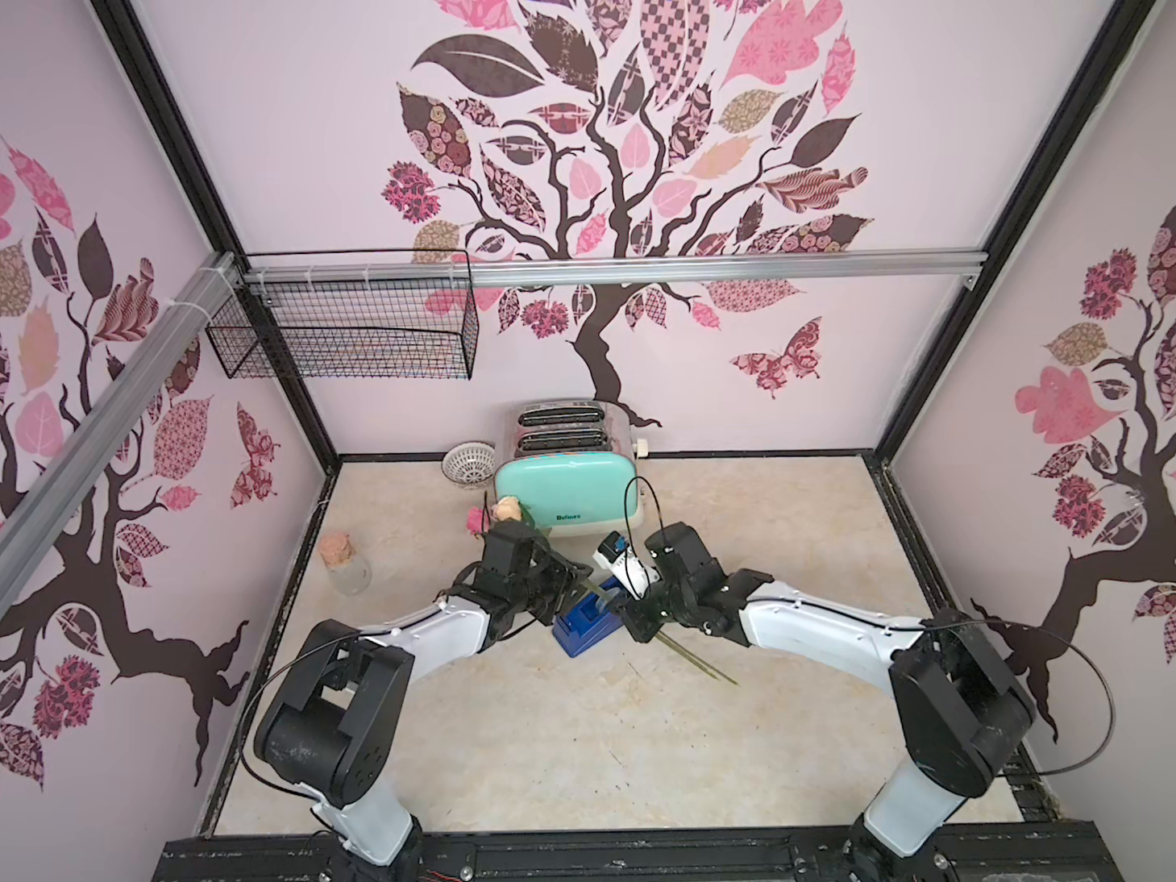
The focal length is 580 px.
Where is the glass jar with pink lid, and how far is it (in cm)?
(349, 574), 98.4 cm
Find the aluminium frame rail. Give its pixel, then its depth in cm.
(3, 604), 53.0 cm
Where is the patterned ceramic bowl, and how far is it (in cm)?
(470, 463), 118.9 cm
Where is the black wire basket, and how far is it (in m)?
(259, 330), 0.980 m
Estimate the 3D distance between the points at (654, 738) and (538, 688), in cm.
19.3
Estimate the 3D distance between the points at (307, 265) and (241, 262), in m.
0.099
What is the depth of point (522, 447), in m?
1.008
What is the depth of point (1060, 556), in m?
0.829
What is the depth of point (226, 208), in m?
0.871
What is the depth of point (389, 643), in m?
0.517
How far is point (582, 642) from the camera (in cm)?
93.7
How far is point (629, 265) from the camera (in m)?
0.943
